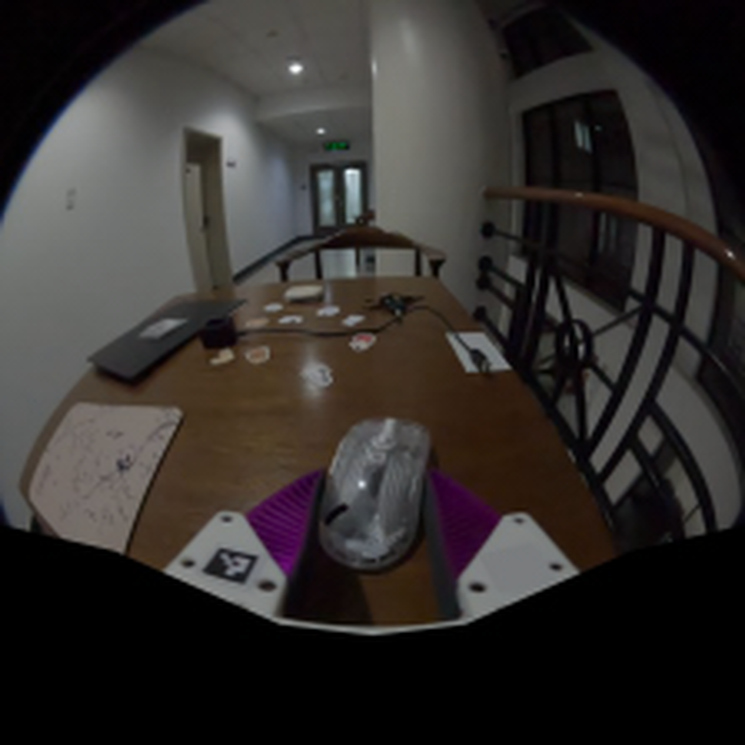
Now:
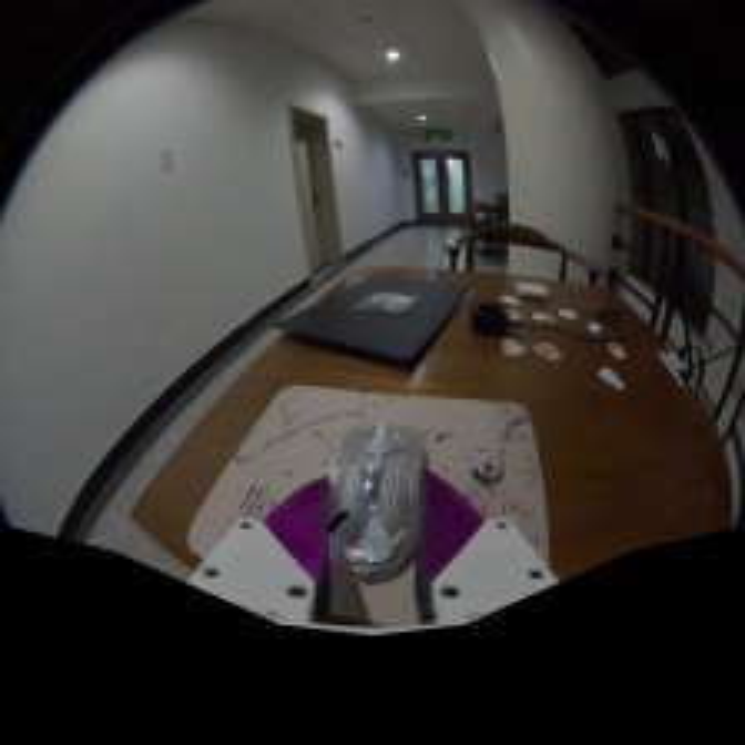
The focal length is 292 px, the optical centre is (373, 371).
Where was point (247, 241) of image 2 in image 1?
[135, 272]
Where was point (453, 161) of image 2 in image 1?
[351, 171]
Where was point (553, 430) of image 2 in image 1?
[191, 433]
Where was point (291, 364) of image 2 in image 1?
[85, 389]
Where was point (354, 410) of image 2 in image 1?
[92, 419]
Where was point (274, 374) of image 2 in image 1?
[75, 397]
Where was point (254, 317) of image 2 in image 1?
hidden
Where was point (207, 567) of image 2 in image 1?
on the gripper
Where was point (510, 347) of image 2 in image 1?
[221, 356]
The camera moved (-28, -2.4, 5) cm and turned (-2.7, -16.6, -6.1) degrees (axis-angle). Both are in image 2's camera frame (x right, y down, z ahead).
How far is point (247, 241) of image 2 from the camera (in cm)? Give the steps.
Same point in image 1: (135, 272)
Lens distortion: too large to triangulate
Estimated depth ≈ 195.5 cm
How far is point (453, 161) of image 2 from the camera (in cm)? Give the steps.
Same point in image 1: (351, 171)
Lens distortion: too large to triangulate
Estimated depth ≈ 527.7 cm
